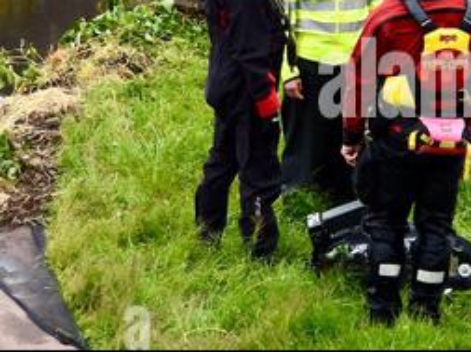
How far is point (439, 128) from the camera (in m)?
16.047
